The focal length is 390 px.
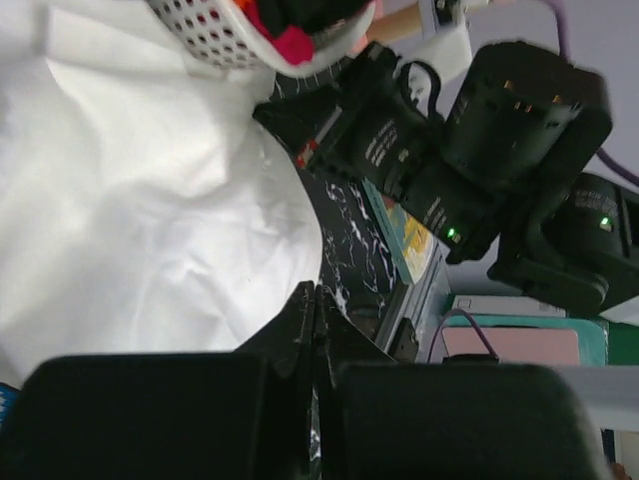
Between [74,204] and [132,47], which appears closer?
[74,204]

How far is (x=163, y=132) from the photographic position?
235 millimetres

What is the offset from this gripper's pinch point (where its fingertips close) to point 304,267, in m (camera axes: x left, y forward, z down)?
(0.012, 0.182, 0.001)

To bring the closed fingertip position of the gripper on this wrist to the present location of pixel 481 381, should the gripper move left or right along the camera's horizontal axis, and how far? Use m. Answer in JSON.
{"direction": "right", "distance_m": 0.016}

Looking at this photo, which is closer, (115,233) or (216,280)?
(115,233)

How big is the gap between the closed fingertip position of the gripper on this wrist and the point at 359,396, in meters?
0.116

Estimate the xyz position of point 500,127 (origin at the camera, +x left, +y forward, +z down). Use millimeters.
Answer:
(-86, 185, -56)

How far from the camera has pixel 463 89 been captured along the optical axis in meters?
0.193

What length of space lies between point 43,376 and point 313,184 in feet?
1.291

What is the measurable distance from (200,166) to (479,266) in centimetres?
63.7

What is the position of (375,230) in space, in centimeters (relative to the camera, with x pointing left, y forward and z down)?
(-7.6, 53.8, -1.8)

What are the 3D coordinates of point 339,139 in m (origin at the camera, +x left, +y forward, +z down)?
(-0.013, 0.262, -0.070)

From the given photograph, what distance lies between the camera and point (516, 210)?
8.93 inches

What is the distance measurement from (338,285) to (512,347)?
1.369ft

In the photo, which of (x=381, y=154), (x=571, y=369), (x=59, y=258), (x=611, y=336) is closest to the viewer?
(x=59, y=258)

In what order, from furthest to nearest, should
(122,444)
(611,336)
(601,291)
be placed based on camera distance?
1. (611,336)
2. (601,291)
3. (122,444)

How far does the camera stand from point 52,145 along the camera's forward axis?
0.190m

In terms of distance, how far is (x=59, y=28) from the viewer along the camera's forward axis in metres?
0.209

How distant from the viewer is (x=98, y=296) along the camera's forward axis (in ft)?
0.652

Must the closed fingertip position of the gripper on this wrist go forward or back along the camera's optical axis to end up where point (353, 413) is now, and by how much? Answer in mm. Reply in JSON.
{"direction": "back", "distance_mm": 116}

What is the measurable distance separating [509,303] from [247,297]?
0.592 m

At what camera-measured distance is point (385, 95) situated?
25.7cm

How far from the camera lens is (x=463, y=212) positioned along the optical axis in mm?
233

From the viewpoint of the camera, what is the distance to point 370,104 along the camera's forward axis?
0.256m

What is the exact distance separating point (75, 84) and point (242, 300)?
154mm

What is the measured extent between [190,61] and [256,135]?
0.071 meters
